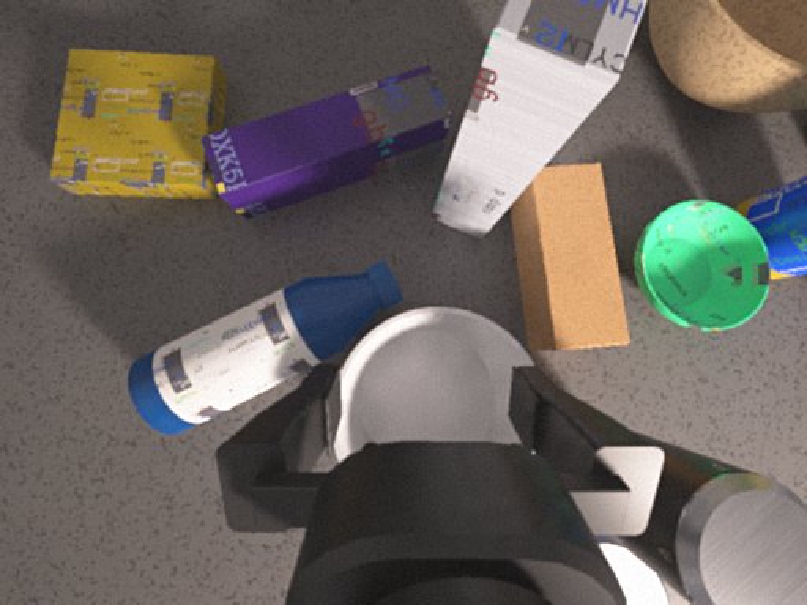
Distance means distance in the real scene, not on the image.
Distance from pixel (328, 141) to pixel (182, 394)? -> 0.17 metres
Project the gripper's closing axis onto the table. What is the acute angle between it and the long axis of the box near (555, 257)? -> 84 deg
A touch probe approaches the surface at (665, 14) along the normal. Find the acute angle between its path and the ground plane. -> 15 deg
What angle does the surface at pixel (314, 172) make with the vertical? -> 1 deg
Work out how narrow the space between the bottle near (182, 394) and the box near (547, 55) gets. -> 0.05 metres
